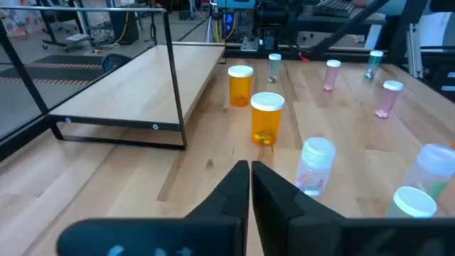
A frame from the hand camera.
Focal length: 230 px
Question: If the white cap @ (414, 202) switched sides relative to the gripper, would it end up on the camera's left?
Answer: Yes.

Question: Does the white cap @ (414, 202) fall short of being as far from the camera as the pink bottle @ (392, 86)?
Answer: Yes.

